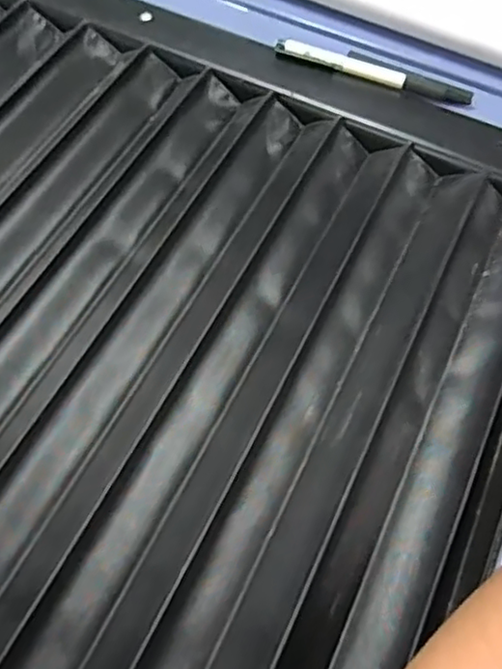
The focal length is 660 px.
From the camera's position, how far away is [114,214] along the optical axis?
0.38 meters

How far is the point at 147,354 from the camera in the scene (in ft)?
1.18

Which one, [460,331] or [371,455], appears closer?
[371,455]

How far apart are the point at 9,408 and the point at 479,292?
262mm

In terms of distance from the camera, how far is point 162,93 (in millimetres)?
437

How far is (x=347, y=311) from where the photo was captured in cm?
35.6

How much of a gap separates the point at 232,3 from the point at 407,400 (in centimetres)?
31.4

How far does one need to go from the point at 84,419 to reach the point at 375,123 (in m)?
0.24

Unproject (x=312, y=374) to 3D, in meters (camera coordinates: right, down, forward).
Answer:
(0.032, 0.020, 0.338)

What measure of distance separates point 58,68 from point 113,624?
342mm

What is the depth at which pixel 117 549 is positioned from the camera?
0.31 meters

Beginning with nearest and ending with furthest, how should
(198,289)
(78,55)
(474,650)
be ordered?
(474,650)
(198,289)
(78,55)

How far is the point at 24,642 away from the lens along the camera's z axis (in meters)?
0.29

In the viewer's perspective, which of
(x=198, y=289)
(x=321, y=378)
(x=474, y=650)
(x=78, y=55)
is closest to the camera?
(x=474, y=650)

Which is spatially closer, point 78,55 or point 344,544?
point 344,544

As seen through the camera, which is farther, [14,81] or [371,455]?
[14,81]

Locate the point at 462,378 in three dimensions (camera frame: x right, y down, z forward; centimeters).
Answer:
(11.3, 2.4, 34.3)

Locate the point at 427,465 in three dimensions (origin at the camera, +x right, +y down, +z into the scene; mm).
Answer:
(88, 65, 324)

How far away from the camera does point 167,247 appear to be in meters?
0.37

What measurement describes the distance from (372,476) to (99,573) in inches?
5.09

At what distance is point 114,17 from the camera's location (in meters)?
0.45

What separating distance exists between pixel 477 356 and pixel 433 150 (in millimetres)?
135

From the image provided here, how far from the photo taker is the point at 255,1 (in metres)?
0.46
